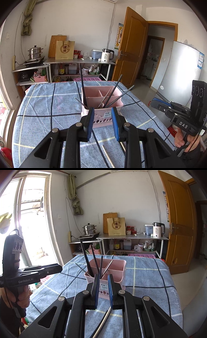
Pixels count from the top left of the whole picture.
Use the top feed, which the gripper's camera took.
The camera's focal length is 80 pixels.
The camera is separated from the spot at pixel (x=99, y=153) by 0.20 m.
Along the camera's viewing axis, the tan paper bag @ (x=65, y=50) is 1.07 m out.
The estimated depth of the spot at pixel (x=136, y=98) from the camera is 0.53 m.
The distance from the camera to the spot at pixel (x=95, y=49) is 1.52 m.
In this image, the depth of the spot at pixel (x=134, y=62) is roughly 1.63 m.
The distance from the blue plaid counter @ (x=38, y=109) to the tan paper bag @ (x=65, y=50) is 1.10 m.
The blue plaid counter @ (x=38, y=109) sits 0.29 m from the camera.
